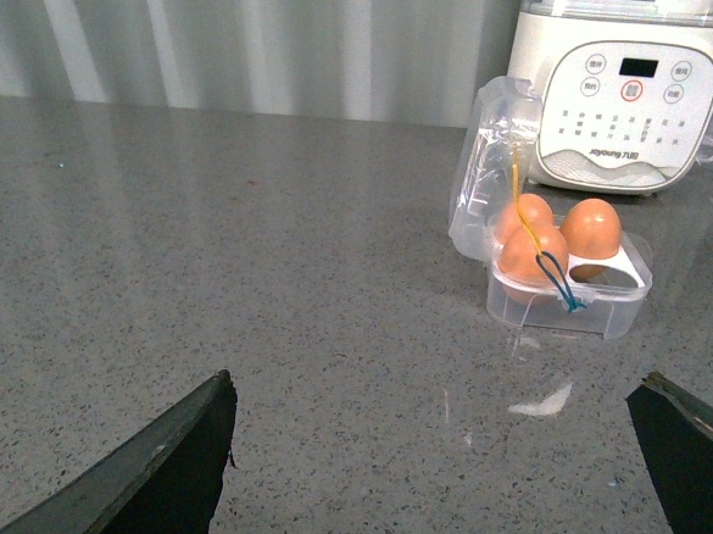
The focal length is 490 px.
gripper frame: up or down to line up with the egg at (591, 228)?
down

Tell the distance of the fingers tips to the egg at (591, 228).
0.27 metres

